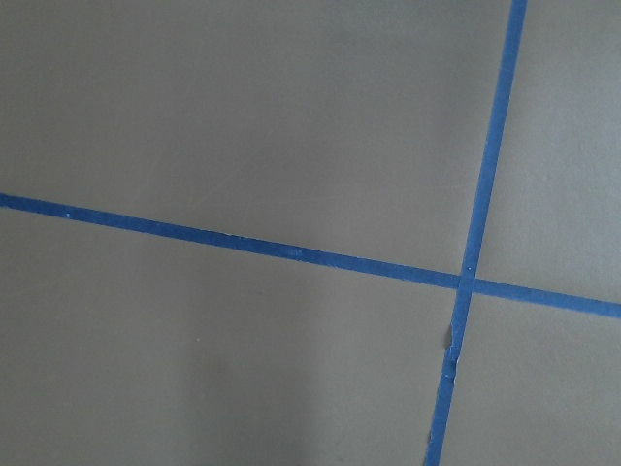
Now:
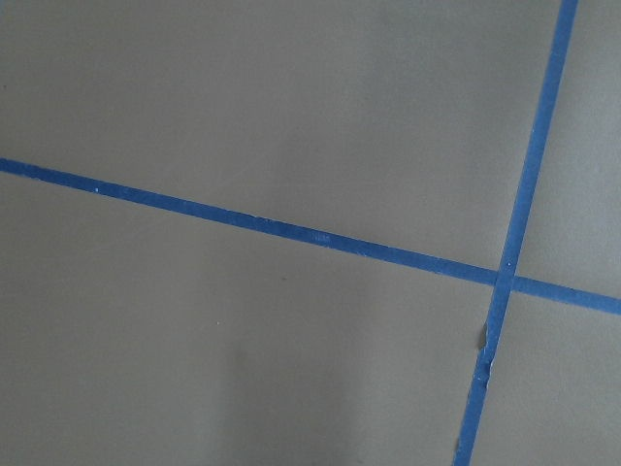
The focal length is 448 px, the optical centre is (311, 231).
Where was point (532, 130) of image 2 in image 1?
[486, 142]
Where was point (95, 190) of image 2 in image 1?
[66, 216]
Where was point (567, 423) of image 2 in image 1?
[527, 410]
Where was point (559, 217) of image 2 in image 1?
[513, 223]
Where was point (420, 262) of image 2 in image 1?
[388, 271]
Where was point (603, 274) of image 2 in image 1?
[554, 273]
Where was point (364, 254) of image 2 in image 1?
[335, 266]
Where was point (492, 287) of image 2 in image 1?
[455, 291]
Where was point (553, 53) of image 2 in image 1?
[503, 68]
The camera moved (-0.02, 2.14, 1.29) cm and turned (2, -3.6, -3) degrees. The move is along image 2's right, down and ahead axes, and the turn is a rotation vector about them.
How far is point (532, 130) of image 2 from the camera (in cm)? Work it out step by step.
In image 1: (486, 142)
Lens distortion: small
Without the rotation = (486, 142) rotated by (-2, 3.6, 3) degrees = (522, 166)
Disparity in y = 166 - 130 = 36 px
Pixels from centre = 166 - 231 = -65 px
Depth = (focal length * move down - pixels from centre * move ahead) / disparity = (448 * 2.14 - (-65) * 1.29) / 36 = (958.72 - (-83.85)) / 36 = 1042.57 / 36 = 29.0 cm
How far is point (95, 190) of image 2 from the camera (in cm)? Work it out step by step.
In image 1: (66, 216)
Lens distortion: small
Without the rotation = (66, 216) rotated by (-2, 3.6, 3) degrees = (102, 220)
Disparity in y = 220 - 190 = 30 px
Pixels from centre = 220 - 231 = -11 px
Depth = (focal length * move down - pixels from centre * move ahead) / disparity = (448 * 2.14 - (-11) * 1.29) / 30 = (958.72 - (-14.19)) / 30 = 972.91 / 30 = 32.4 cm
